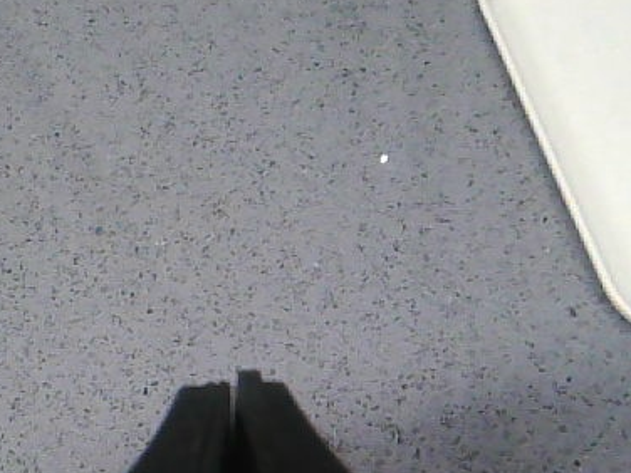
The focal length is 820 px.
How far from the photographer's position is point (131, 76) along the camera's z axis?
1.460 ft

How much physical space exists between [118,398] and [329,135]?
16.1 centimetres

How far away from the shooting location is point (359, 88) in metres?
0.416

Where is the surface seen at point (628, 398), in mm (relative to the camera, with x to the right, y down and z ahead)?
(118, 62, 329)

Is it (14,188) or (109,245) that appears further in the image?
(14,188)

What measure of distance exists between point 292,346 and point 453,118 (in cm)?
13.4

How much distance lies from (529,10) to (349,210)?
0.442ft

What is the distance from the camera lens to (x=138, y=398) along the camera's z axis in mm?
358

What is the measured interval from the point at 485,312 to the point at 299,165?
0.373 ft

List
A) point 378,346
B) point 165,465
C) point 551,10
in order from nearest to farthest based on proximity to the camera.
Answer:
point 165,465
point 378,346
point 551,10

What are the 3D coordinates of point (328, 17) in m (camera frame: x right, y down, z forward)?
(0.006, -0.116, 0.441)

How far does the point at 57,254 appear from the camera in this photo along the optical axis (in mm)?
399

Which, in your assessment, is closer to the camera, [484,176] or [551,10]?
[484,176]

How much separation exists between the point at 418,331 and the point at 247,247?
0.089m

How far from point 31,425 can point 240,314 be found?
107mm

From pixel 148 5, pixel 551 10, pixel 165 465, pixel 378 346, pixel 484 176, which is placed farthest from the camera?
pixel 148 5

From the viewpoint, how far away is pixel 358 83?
418 mm

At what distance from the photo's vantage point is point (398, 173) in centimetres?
39.1

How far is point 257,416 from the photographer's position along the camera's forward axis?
0.349 feet

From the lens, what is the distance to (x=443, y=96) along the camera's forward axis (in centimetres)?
40.6

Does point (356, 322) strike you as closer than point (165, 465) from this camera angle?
No

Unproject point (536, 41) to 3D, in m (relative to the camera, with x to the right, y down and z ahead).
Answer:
(0.104, -0.093, 0.408)

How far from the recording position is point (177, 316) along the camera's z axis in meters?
0.374
